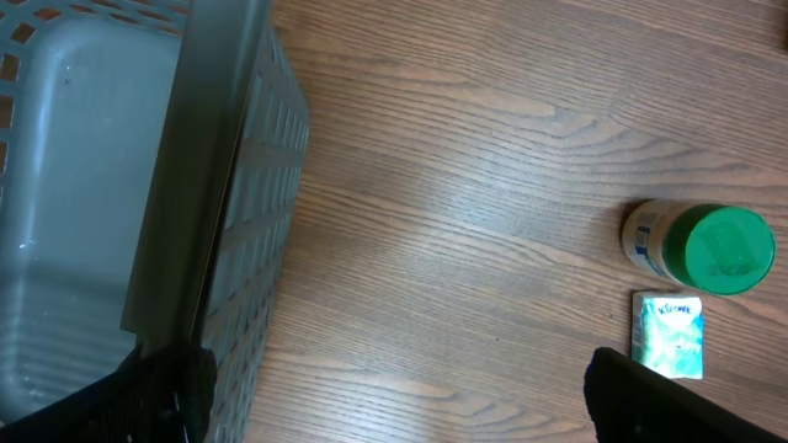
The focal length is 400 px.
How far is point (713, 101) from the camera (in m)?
0.36
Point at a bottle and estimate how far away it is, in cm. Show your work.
Position in the image: (702, 244)
Edge pixels: (693, 287), (704, 203)
Span in the image = √((704 − 693)² + (287 − 203)²) = 85 px
Actual span ≈ 6.3 cm
Depth = focal length × actual span / span in the image = 400 × 6.3 / 85 = 29.6 cm
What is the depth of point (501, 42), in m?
0.35
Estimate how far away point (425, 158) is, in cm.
36.6
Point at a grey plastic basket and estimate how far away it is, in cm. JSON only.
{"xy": [154, 118], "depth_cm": 35.1}
